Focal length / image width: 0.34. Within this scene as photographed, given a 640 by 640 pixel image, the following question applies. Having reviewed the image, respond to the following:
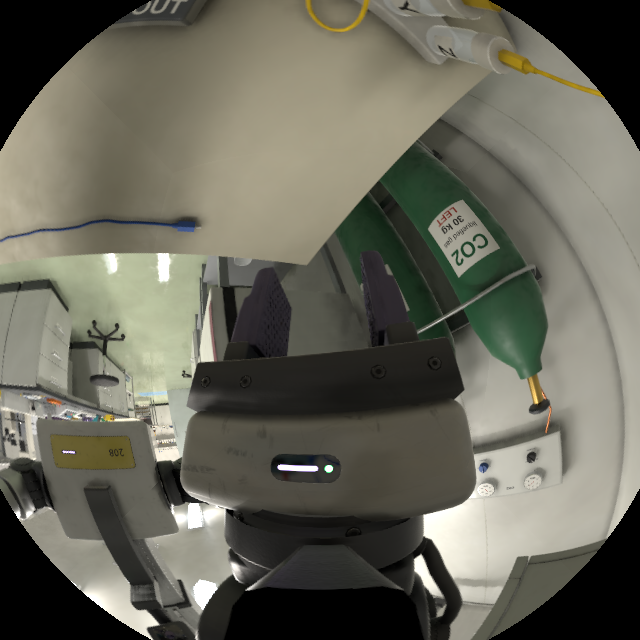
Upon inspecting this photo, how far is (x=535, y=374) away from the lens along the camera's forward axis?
0.323 metres

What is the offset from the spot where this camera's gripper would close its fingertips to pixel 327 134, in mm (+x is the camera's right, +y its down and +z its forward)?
(7, -175, 43)

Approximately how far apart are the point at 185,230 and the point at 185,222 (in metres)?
0.010

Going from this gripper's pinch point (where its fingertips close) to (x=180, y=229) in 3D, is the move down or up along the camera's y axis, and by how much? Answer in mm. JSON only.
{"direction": "up", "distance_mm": 88}

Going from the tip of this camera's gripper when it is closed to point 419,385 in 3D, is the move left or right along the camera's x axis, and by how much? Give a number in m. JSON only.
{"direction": "right", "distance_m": 0.027}

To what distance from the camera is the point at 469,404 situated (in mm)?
608

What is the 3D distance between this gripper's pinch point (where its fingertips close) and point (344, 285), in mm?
1029

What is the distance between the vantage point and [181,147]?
13.3cm

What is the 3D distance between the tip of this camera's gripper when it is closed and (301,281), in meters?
1.384

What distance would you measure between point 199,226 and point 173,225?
0.034 m

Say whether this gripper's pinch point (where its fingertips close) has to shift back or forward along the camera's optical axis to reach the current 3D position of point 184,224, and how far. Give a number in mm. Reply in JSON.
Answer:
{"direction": "forward", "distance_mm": 82}

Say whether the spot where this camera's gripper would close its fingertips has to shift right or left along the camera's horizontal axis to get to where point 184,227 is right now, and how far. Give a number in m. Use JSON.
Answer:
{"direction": "left", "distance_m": 0.166}

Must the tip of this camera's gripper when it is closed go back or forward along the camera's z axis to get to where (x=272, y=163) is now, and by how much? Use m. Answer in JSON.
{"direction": "forward", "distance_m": 0.062}

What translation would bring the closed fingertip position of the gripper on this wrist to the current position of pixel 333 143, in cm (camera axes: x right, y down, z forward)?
(1.4, -17.2, 5.5)

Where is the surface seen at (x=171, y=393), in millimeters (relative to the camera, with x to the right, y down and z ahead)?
(-3726, 1844, 4370)

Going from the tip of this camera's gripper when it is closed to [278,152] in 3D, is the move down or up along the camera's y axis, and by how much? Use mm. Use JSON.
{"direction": "up", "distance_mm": 155}

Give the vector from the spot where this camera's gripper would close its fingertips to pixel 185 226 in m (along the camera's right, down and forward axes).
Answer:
(-0.164, -0.091, 0.083)

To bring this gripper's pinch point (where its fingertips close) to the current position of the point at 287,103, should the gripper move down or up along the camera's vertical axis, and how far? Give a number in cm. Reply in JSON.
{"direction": "up", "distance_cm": 17.9}

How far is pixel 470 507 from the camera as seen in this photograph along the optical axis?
0.503 metres
